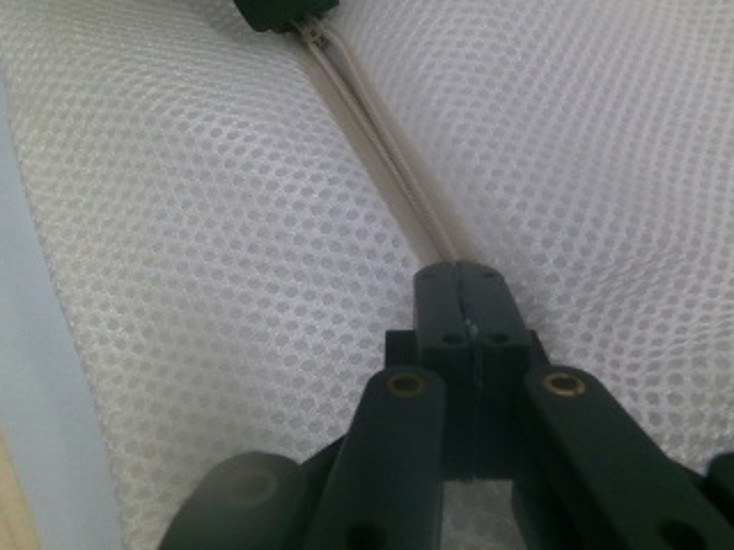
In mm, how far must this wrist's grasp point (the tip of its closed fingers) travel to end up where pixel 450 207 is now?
24

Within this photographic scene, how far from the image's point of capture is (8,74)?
16.7 cm

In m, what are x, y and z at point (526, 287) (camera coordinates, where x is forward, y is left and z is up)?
(0.108, -0.035, -0.003)

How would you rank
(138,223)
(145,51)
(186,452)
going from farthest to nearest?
(145,51), (138,223), (186,452)

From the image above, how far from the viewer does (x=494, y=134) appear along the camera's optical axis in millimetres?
129

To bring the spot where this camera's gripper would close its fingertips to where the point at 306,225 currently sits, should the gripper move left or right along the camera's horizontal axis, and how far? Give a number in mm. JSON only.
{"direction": "left", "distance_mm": 32}

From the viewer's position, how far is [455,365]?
0.078m

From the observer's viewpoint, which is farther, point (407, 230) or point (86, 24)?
point (86, 24)

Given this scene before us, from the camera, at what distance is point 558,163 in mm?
123

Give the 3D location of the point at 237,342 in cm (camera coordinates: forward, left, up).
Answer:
(10.0, 2.5, -1.3)

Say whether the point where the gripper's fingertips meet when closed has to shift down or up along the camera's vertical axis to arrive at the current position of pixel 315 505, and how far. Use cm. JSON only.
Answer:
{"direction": "down", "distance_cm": 2.0}

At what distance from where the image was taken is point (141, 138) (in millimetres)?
138

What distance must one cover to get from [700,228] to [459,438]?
0.084 meters

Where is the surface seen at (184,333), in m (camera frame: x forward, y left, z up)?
(0.101, 0.036, -0.012)

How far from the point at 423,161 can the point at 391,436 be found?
0.085m

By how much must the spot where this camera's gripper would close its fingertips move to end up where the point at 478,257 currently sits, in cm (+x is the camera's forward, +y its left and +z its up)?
(0.1, -0.7, 1.0)

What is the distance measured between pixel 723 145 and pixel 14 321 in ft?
0.680

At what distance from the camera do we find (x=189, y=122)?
5.48 inches

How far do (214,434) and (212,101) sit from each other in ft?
0.308

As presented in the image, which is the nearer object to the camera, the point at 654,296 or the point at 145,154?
the point at 654,296

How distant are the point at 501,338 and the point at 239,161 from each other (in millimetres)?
82

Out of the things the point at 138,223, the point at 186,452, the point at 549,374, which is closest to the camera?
the point at 549,374

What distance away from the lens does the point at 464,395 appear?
77 millimetres

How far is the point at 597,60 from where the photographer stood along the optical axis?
5.69 inches

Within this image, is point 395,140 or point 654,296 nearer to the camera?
point 654,296

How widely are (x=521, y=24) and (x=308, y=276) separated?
11.4cm

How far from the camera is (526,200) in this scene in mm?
116
